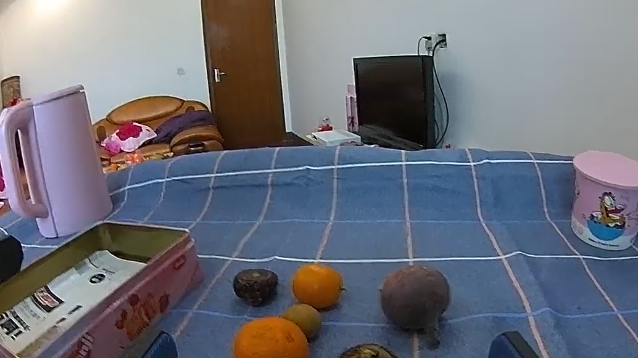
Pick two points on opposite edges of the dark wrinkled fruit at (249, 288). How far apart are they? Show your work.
Physical size ≈ 3.4 cm
Edges: (233, 288), (276, 288)
Size in the image = 276 - 233 = 43 px
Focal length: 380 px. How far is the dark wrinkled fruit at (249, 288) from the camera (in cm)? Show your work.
Depth = focal length × physical size / size in the image = 380 × 3.4 / 43 = 30.0 cm
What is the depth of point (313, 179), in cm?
49.0
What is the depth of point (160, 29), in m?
3.574
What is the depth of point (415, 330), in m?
0.260
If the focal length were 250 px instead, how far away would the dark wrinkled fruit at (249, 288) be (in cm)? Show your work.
Depth = focal length × physical size / size in the image = 250 × 3.4 / 43 = 19.8 cm
